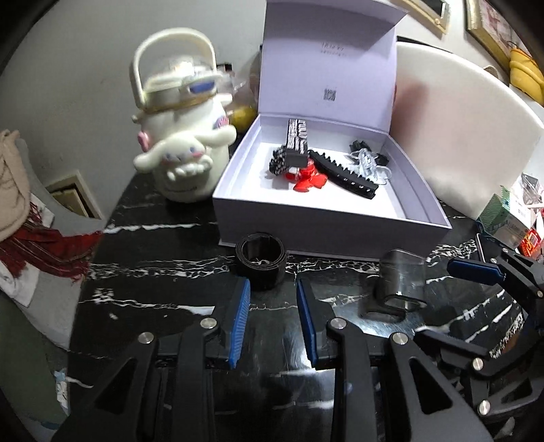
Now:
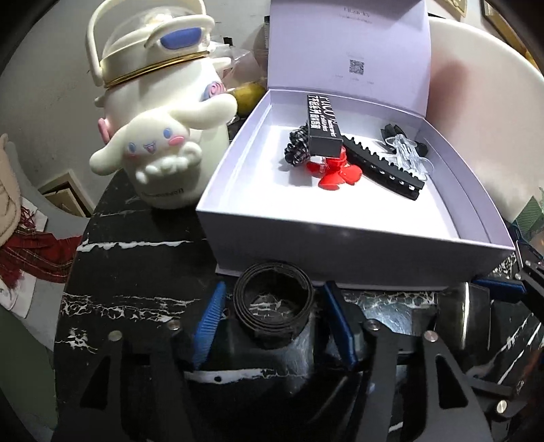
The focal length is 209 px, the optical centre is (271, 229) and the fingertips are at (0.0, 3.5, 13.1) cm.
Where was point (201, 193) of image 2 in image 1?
[212, 189]
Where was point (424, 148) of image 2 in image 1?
[384, 159]
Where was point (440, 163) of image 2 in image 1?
[398, 171]
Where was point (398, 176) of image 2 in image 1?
[357, 181]
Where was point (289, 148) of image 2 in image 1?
[272, 162]
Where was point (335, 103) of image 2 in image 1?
[311, 125]
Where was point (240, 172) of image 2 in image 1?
[238, 177]
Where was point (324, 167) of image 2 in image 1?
[298, 176]
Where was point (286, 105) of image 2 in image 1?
[272, 127]
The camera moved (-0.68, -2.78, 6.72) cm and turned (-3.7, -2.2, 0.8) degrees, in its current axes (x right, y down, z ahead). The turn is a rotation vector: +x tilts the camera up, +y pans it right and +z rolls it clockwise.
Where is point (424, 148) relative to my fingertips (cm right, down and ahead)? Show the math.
Same point in image 1: (384, 159)
Lens distortion: too large to triangulate
Depth ~ 19.8 cm
Right of the camera ~ 19.5 cm
Down from the camera ~ -10.3 cm
From the fingertips = (right, down, depth) - fingertips = (19.5, -10.3, 19.8) - (0.0, 3.5, 13.1) = (19.5, -13.8, 6.7) cm
Between the fingers? no
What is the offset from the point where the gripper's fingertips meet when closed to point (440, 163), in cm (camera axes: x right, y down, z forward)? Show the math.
Same point in image 1: (398, 171)
Lens distortion: too large to triangulate
Depth ~ 17.9 cm
Right of the camera ~ 20.4 cm
Down from the camera ~ -7.9 cm
From the fingertips = (right, down, depth) - fingertips = (20.4, -7.9, 17.9) - (0.0, 3.5, 13.1) = (20.4, -11.4, 4.8) cm
Between the fingers? no
